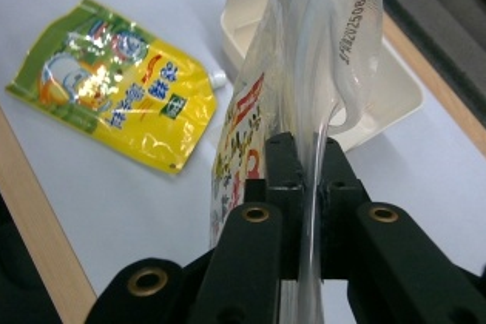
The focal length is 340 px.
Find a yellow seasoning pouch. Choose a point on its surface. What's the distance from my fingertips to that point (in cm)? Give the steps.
Where the fingertips would meet: at (295, 158), depth ~ 11.2 cm
Yellow seasoning pouch: at (105, 77), depth ~ 37.2 cm
Ahead = object depth - fingertip depth = 37.2 - 11.2 = 26.0 cm
Right of the fingertips ~ -19.1 cm
Down from the fingertips ~ -7.4 cm
Straight-line distance = sqrt(ahead**2 + right**2 + down**2) = sqrt(26.0**2 + (-19.1)**2 + (-7.4)**2) = 33.1 cm
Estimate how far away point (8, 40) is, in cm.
38.2
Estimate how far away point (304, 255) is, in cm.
7.8
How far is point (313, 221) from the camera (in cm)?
8.0
